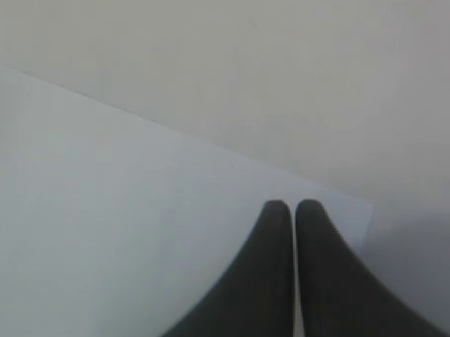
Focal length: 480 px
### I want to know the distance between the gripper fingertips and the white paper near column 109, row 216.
It measures 8 cm.

